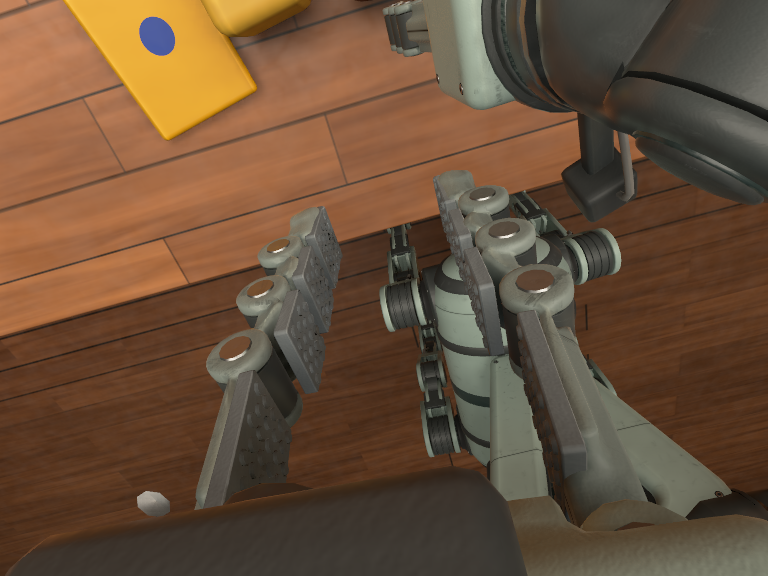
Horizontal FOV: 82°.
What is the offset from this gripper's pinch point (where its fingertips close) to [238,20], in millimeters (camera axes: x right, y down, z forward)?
(-127, -217, 231)

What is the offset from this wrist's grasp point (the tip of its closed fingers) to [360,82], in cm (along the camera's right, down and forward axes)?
(-2.8, -22.3, 36.0)

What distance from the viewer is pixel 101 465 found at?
1.835m

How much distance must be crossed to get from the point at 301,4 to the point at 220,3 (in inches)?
2.99

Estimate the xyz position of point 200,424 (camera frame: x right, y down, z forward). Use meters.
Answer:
(-0.736, 0.548, 1.758)

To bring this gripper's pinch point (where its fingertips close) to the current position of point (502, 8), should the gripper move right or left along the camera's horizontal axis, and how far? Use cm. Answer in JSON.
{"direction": "right", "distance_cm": 3.5}

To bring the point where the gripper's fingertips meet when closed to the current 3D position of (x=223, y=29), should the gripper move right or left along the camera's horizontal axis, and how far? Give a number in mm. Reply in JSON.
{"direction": "left", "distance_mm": 142}

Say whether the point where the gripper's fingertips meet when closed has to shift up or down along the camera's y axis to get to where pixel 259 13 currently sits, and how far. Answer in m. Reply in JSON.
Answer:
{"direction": "up", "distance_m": 0.223}

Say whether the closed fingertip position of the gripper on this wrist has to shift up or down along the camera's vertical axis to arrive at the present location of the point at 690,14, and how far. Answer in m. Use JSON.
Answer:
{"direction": "up", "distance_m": 0.029}

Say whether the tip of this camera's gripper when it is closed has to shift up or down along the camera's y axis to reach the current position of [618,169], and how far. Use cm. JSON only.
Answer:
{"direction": "up", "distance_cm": 3.5}

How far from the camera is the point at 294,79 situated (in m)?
0.503

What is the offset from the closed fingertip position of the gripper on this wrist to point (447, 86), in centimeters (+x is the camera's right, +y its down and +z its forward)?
(2.5, -6.6, 3.0)

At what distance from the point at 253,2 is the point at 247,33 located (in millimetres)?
48

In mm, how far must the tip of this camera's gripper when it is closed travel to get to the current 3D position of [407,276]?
789

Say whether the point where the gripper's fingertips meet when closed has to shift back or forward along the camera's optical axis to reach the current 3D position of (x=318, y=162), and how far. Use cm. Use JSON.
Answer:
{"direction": "forward", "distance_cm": 40.2}

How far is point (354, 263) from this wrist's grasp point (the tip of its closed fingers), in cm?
130.5

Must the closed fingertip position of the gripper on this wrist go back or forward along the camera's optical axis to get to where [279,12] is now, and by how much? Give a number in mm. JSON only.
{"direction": "forward", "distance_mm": 240}

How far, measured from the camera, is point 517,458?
0.598m

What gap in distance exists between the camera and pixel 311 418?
178.4cm

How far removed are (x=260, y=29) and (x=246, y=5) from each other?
6.6cm
